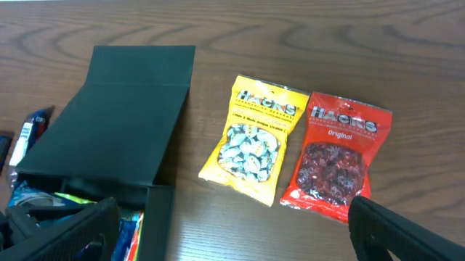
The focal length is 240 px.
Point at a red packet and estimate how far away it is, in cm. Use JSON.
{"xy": [347, 123], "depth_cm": 32.4}
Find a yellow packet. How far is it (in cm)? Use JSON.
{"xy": [267, 105], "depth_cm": 34.7}
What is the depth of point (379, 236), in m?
0.077
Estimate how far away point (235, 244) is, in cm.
33.2
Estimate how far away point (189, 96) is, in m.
0.396
